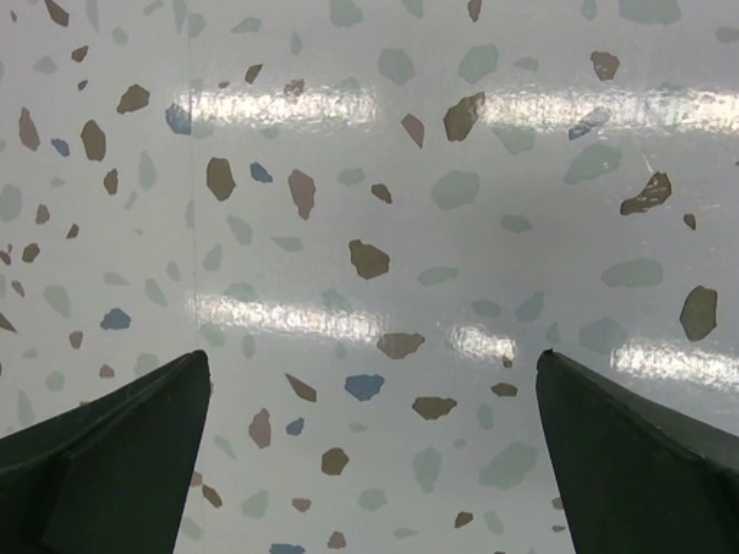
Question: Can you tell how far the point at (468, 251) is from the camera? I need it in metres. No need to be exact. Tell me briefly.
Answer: Its depth is about 0.23 m.

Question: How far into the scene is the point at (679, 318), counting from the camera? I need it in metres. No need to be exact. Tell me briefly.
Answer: The depth is 0.21 m.

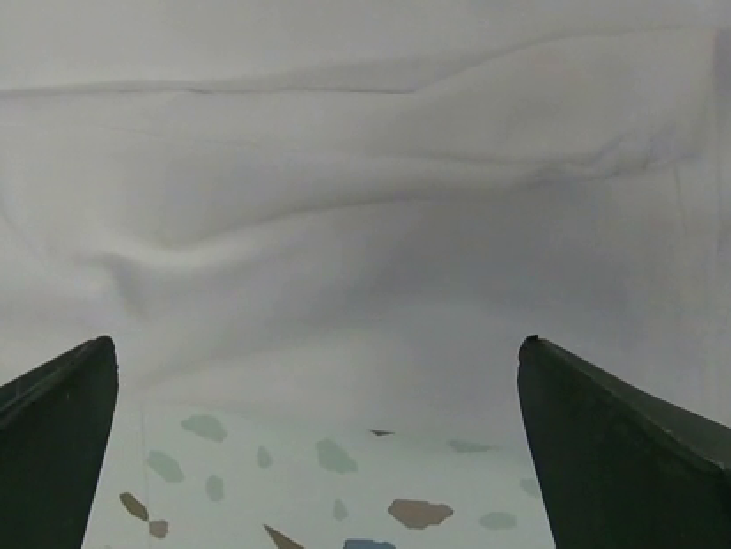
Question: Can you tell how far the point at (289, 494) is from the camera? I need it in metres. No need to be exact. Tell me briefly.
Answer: Its depth is about 0.24 m.

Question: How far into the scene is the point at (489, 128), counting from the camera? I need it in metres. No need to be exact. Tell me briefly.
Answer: The depth is 0.18 m.

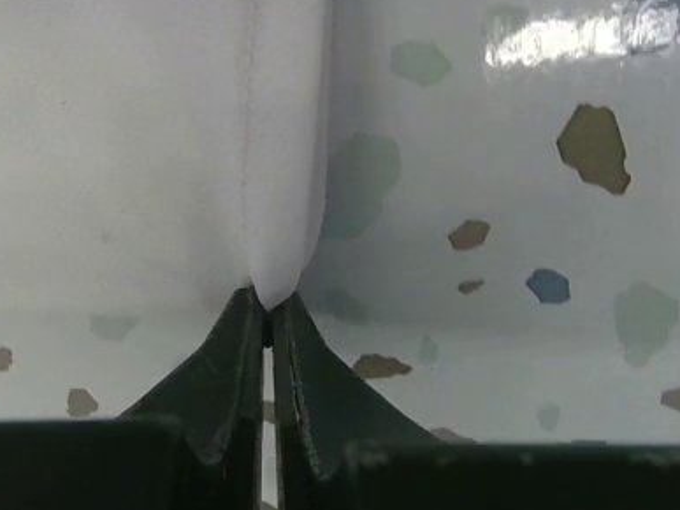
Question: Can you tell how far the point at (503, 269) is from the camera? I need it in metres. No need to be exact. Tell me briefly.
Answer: Its depth is about 0.15 m.

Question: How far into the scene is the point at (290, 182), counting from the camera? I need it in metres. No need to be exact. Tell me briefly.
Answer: The depth is 0.14 m.

